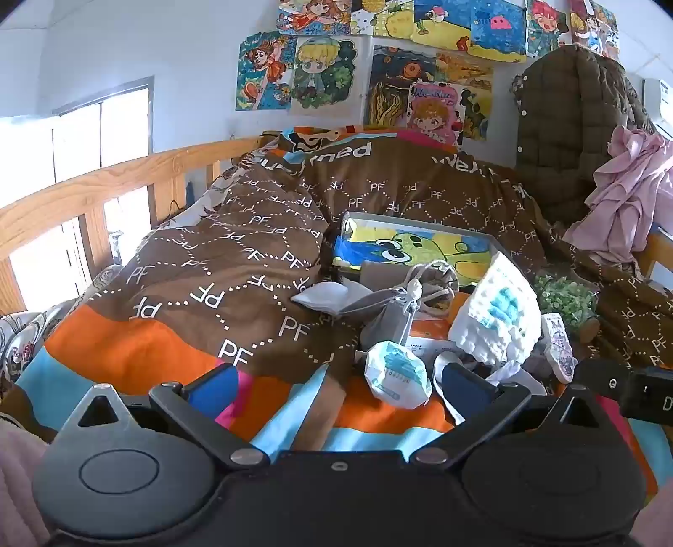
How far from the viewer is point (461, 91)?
1065 millimetres

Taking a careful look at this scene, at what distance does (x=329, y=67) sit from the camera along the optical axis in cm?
107.7

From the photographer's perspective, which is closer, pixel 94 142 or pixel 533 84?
pixel 533 84

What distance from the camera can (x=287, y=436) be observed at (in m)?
0.227

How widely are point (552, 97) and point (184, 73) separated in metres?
1.548

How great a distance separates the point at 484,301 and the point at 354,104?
45.06 inches

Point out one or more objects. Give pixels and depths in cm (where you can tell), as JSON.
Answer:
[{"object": "grey drawstring pouch", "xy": [378, 303], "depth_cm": 32.2}, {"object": "brown quilt", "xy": [235, 252]}, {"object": "small tissue pack", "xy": [397, 372], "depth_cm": 28.3}]

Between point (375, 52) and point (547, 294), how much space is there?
3.825ft

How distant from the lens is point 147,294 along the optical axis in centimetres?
26.6

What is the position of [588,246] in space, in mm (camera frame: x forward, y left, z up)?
(595, -614, 108)

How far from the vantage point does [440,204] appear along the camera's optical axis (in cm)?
75.8

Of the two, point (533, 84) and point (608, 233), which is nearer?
point (608, 233)

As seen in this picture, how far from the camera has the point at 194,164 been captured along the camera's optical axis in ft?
2.102

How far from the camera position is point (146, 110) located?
1.186 meters

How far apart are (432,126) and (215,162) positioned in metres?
0.891

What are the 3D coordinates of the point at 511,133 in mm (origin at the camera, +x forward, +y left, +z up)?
(1120, -760, 696)

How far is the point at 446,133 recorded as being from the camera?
1.161 metres

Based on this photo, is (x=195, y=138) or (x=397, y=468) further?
(x=195, y=138)
